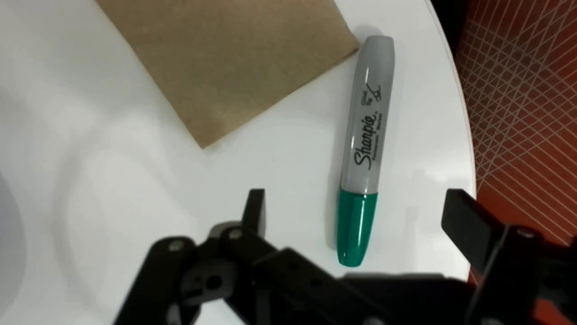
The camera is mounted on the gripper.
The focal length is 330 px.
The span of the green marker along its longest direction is 14.1 cm.
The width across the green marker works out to 2.2 cm.
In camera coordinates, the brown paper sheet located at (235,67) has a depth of 18.8 cm.
